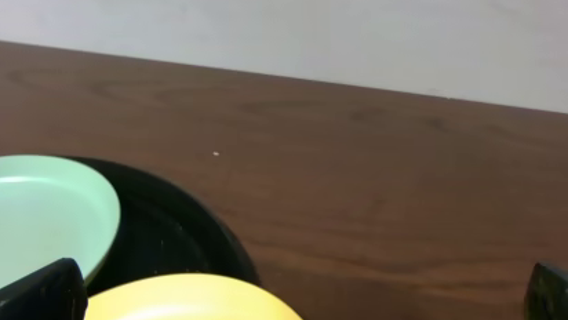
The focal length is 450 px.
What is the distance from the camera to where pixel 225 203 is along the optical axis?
1.255ft

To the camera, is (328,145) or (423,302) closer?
(423,302)

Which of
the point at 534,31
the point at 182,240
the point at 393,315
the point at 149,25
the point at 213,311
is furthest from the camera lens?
the point at 149,25

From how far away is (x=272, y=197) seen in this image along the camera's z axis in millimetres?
394

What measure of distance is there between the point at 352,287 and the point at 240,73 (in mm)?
376

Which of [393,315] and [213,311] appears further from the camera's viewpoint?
[393,315]

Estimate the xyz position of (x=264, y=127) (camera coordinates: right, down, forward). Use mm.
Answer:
(-21, -36, 495)

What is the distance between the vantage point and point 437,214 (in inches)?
15.25

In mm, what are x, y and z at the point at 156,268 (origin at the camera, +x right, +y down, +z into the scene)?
(-87, 74, 315)

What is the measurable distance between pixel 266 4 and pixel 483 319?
430 mm

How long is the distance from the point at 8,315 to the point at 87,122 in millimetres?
441

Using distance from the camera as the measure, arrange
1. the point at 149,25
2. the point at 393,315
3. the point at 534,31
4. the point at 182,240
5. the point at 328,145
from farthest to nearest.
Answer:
the point at 149,25 > the point at 534,31 > the point at 328,145 > the point at 182,240 > the point at 393,315

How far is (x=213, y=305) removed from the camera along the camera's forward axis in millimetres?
259

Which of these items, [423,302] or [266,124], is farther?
[266,124]

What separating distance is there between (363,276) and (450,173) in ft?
0.573

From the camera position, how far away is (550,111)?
575mm

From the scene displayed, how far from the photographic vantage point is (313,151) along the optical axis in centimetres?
46.0

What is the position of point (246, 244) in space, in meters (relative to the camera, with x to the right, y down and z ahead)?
(-0.028, 0.064, 0.343)

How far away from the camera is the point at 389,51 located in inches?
22.30

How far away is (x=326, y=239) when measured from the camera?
35.4cm

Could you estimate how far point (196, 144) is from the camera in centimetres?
45.6

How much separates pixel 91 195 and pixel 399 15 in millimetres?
402

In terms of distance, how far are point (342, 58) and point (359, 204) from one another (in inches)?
10.10
